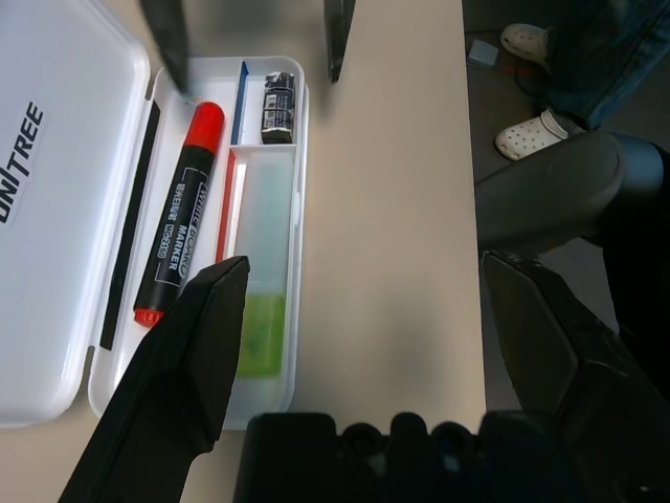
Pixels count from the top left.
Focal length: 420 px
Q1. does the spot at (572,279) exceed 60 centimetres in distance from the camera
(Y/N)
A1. Y

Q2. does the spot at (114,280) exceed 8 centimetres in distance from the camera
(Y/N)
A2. Y

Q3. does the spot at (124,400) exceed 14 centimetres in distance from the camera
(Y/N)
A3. N

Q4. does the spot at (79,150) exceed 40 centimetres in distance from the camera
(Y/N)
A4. N

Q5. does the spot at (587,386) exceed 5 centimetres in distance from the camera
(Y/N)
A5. Y

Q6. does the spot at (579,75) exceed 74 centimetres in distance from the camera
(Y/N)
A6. Y

